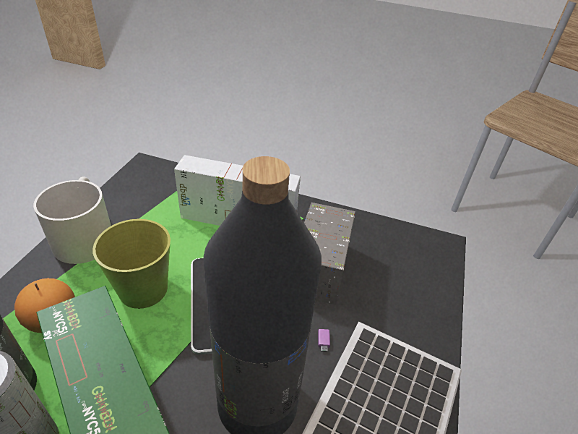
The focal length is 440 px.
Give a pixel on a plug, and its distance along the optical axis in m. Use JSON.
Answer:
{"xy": [324, 339], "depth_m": 0.539}

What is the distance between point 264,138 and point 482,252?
3.959ft

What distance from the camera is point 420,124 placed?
255.7 centimetres

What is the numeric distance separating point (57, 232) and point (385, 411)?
17.87 inches

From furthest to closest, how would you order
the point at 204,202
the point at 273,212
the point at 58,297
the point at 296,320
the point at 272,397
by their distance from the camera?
the point at 204,202
the point at 58,297
the point at 272,397
the point at 296,320
the point at 273,212

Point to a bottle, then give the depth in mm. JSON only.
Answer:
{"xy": [261, 302], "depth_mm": 298}

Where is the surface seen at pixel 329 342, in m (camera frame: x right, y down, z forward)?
(0.049, 0.152, 0.537)

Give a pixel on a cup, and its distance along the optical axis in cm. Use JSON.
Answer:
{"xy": [134, 253], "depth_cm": 58.3}

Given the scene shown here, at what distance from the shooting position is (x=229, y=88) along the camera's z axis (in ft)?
9.001

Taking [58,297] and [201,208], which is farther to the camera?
[201,208]

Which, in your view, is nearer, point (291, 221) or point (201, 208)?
point (291, 221)

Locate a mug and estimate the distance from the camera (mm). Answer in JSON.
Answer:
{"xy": [76, 230], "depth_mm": 573}

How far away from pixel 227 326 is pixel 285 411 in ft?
0.500

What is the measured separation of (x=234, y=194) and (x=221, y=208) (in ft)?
0.127

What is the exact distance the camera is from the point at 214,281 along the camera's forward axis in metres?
0.307

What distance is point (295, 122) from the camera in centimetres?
248.4

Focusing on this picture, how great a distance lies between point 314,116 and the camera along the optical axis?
100.52 inches

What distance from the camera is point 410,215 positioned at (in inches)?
76.47

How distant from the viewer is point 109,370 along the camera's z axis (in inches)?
16.74

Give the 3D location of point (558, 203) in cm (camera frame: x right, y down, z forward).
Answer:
(126.6, -6.3, 207.7)

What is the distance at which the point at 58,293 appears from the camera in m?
0.508
